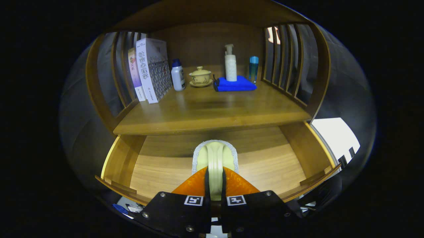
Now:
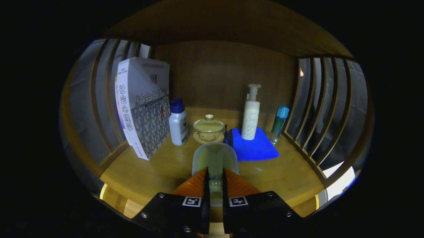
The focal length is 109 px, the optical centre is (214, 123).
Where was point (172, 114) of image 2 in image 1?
[173, 68]
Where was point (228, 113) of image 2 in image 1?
[214, 67]
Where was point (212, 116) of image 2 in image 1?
[201, 67]
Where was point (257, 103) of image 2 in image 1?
[233, 55]
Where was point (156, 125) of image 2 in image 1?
[161, 78]
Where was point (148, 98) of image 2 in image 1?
[156, 60]
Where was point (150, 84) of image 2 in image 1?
[156, 52]
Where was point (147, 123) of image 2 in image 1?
[156, 74]
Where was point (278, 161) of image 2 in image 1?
[258, 93]
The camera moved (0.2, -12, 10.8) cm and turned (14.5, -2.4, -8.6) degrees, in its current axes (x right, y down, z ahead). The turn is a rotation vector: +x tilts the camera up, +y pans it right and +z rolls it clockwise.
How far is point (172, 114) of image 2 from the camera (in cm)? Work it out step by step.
In image 1: (173, 68)
Lens distortion: too large to triangulate
Estimated depth ≈ 23.5 cm
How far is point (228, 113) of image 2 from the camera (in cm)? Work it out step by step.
In image 1: (214, 67)
Lens distortion: too large to triangulate
Estimated depth ≈ 36.1 cm
